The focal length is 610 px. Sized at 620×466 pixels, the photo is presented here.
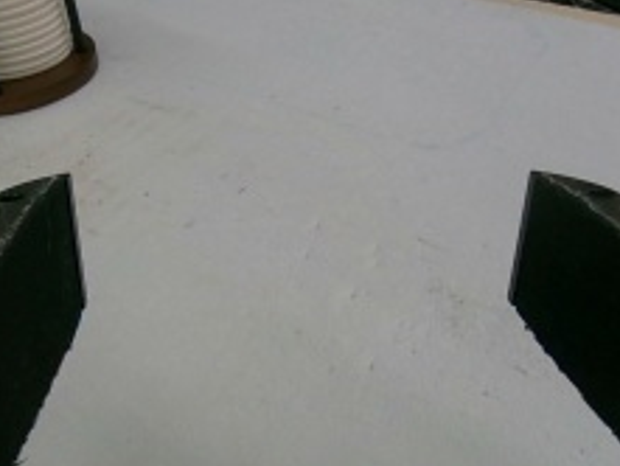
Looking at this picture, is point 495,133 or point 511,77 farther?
point 511,77

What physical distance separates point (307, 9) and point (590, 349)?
0.394 m

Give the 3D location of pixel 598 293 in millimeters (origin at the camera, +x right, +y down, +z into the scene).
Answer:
(42, 9, 95)

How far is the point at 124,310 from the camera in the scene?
22.6cm

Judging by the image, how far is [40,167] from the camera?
0.967 feet

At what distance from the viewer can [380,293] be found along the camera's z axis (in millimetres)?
237

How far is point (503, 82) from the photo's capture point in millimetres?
364

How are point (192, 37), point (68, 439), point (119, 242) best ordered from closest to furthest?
point (68, 439) → point (119, 242) → point (192, 37)

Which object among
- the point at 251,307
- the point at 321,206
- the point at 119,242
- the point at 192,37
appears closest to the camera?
the point at 251,307

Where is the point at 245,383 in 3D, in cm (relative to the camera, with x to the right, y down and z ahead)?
(-2.2, 5.1, 20.4)

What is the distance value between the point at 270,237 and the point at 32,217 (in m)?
0.171

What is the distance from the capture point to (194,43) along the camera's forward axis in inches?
15.86

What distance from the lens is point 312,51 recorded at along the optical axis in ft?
1.289

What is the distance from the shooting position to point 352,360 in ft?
0.698

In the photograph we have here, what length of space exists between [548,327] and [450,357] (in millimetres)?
110

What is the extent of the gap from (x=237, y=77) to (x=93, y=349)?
0.209 meters

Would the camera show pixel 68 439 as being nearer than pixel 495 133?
Yes

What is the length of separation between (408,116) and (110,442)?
228 mm

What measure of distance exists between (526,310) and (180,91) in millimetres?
281

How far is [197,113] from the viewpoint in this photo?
0.335 metres

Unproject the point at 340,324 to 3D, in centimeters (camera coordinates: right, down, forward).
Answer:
(1.1, 3.3, 22.5)

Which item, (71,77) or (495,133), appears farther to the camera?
(71,77)

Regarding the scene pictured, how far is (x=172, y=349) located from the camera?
0.700 ft
